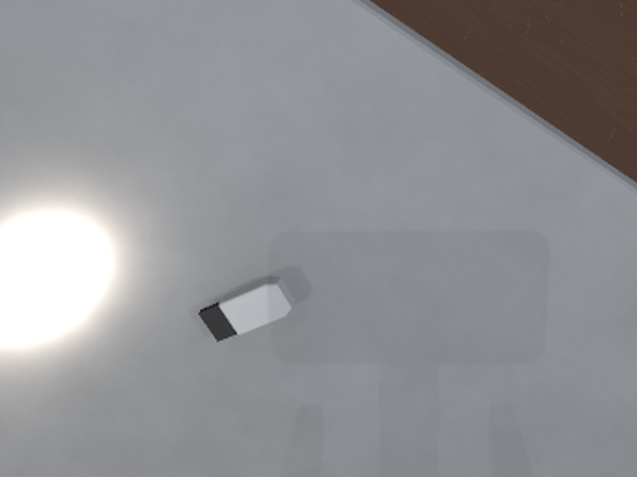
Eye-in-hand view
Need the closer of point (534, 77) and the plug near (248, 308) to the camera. plug near (248, 308)
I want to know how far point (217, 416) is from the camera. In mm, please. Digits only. 458
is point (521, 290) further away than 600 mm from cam no
